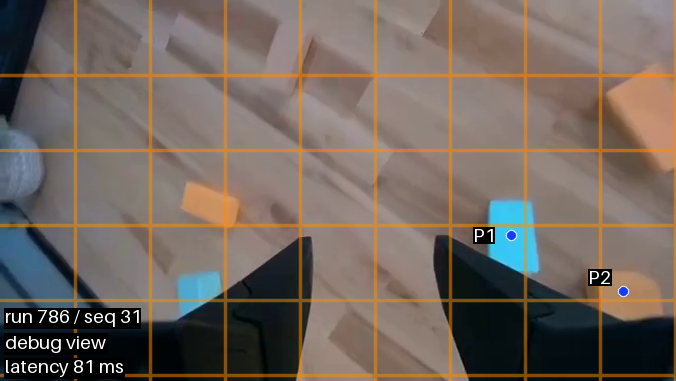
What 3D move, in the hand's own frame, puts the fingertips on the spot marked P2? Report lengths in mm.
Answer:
159 millimetres right; 74 millimetres down; 76 millimetres forward
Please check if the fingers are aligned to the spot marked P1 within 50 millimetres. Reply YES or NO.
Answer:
NO
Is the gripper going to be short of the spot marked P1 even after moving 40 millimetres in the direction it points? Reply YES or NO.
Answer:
YES
